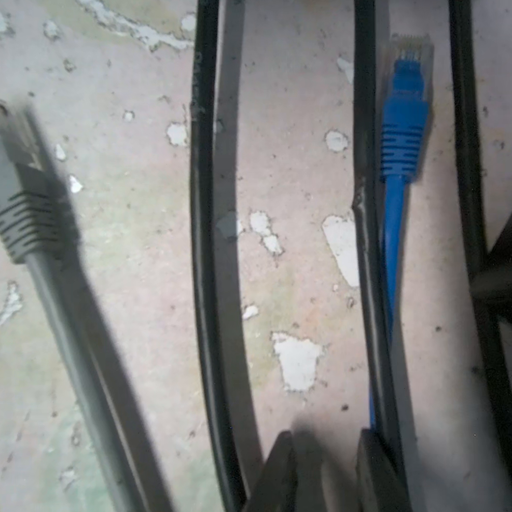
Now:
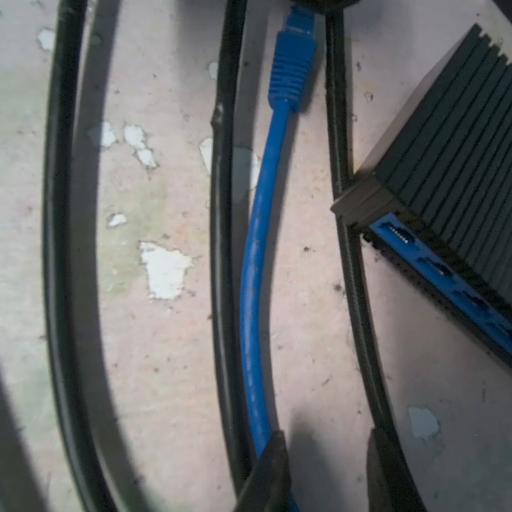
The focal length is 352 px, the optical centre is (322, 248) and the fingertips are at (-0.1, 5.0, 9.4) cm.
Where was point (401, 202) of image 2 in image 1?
out of view
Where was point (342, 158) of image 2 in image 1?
[479, 231]
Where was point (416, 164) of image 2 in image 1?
out of view
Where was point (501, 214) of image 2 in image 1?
out of view
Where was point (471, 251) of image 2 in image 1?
out of view
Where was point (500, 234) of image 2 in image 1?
out of view
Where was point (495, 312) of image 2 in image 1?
out of view
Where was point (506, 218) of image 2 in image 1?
out of view
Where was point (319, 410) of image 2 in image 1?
[461, 506]
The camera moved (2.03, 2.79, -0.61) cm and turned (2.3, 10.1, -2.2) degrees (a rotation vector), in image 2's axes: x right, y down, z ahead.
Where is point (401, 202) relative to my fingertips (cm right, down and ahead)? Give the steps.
In image 1: out of view, so can't triangulate
Depth ≈ 8.8 cm
Right of the camera = (x − centre x) × depth / focal length = (401 − 322) × 8.8 / 352 = 2.0 cm
Down from the camera = (y − centre y) × depth / focal length = (202 − 248) × 8.8 / 352 = -1.2 cm
From the fingertips = (right, down, depth) − fingertips = (2.0, -1.2, 8.8) − (-0.1, 5.0, 9.4) = (2.1, -6.2, -0.6) cm
Between the fingers? no
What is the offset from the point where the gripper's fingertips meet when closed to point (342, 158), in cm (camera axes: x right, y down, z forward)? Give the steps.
In image 1: (479, 231)
Lens distortion: small
Without the rotation = (479, 231) rotated by (-2.3, -10.1, 2.2) degrees = (410, 250)
Shift in y = 250 − 158 = 92 px
Pixels from centre = 250 − 248 = 2 px
Depth = (focal length × move down − pixels from centre × move ahead) / shift = (352 × 2.79 − 2 × (-0.61)) / 92 = (982.08 − (-1.22)) / 92 = 983.3 / 92 = 10.7 cm
Right of the camera = (x − centre x) × depth / focal length = (342 − 322) × 10.7 / 352 = 0.6 cm
Down from the camera = (y − centre y) × depth / focal length = (158 − 248) × 10.7 / 352 = -2.7 cm
From the fingertips = (right, down, depth) − fingertips = (0.6, -2.7, 10.7) − (-0.1, 5.0, 9.4) = (0.7, -7.7, 1.3) cm
Between the fingers? no
